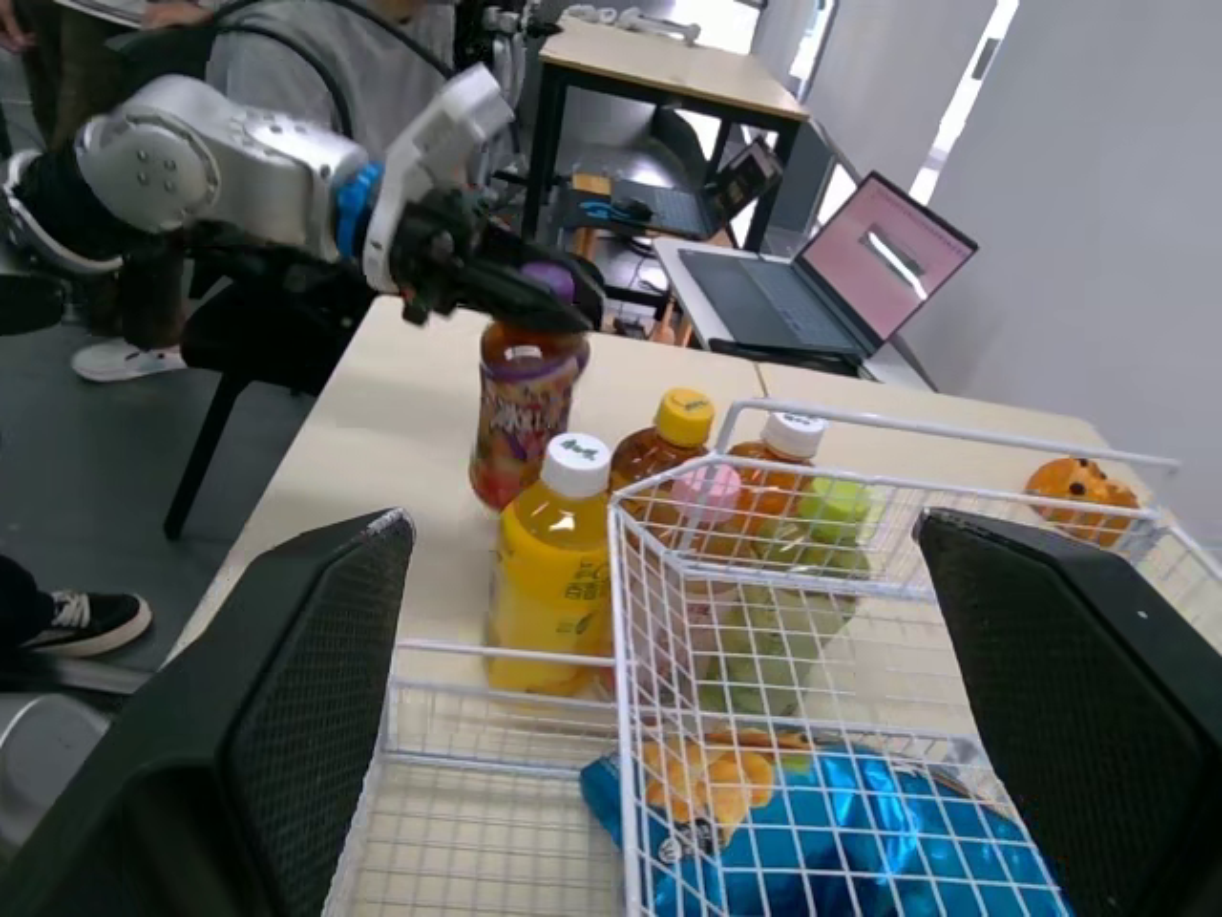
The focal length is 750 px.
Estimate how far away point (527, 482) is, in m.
0.392
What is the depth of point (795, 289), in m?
1.068
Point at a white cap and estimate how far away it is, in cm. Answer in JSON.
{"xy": [575, 472], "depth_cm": 31.6}
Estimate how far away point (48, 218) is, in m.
0.346
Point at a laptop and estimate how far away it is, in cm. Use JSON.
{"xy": [867, 272], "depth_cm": 102.4}
